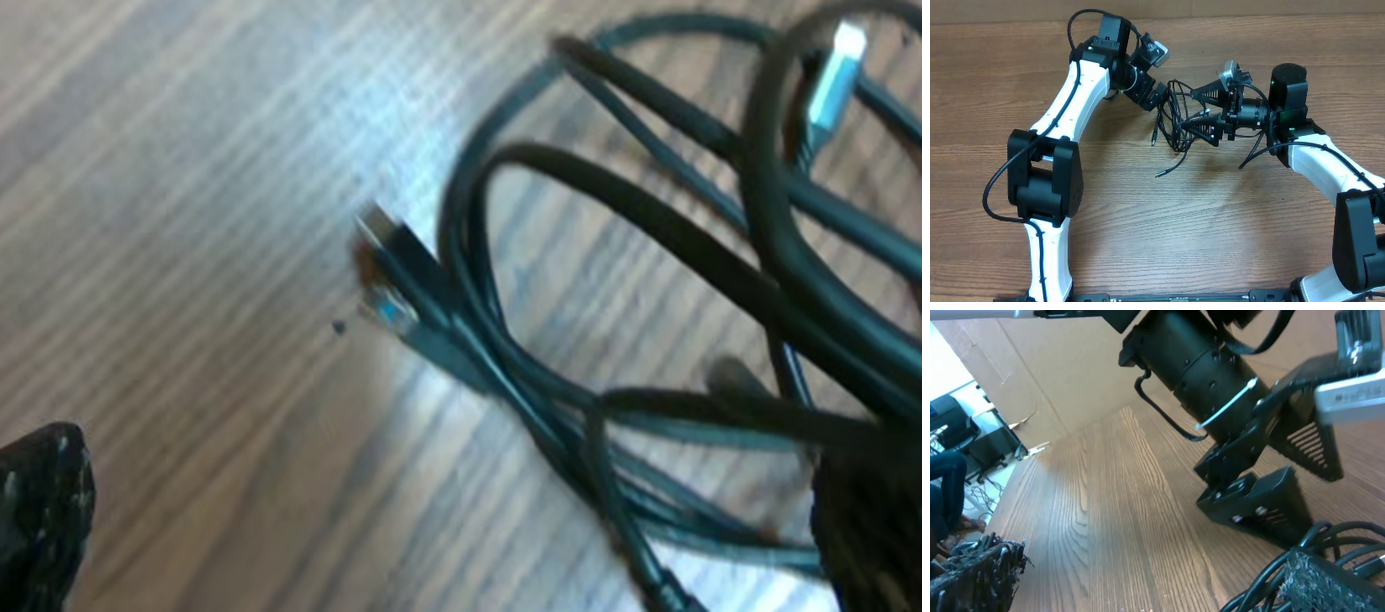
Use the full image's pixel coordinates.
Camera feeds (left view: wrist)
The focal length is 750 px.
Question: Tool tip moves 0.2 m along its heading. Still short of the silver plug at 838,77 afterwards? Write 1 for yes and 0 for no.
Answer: 0

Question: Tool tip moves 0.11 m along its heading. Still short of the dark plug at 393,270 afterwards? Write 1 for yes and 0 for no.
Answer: 0

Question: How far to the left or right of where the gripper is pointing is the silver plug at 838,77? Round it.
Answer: 10 cm to the right to line up with the silver plug at 838,77.

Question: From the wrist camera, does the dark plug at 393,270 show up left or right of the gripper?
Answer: The answer is left.

